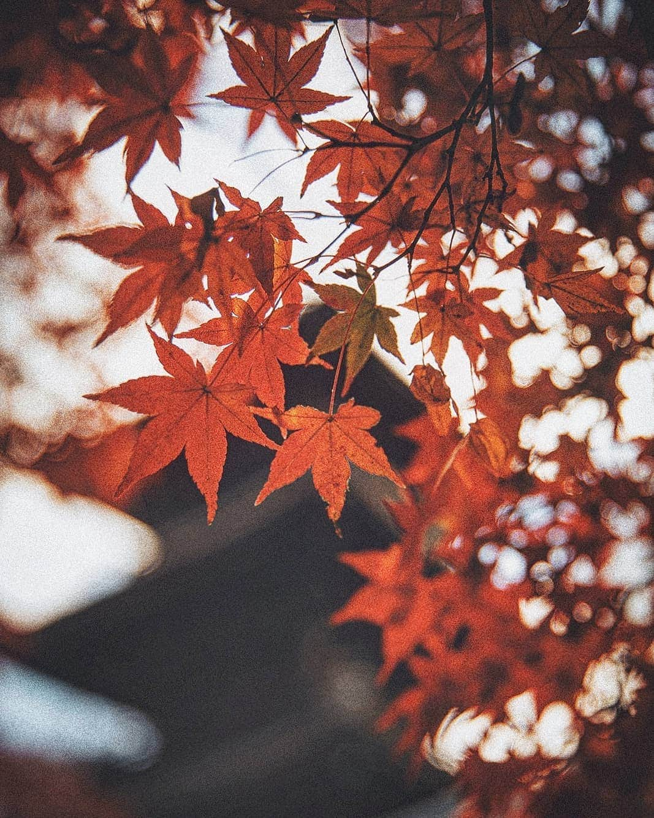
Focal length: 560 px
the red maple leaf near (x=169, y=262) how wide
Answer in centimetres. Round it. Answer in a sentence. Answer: Measured across, the red maple leaf near (x=169, y=262) comes to 6cm.
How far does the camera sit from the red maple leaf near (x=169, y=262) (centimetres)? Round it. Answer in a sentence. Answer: In this image, the depth of the red maple leaf near (x=169, y=262) is roughly 19cm.
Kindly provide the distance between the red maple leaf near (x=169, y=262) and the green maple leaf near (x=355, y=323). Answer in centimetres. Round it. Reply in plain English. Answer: Straight-line distance, the red maple leaf near (x=169, y=262) to the green maple leaf near (x=355, y=323): 7cm.
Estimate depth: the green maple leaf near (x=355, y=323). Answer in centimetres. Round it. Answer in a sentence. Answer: By my estimate, the green maple leaf near (x=355, y=323) is 21cm from the camera.
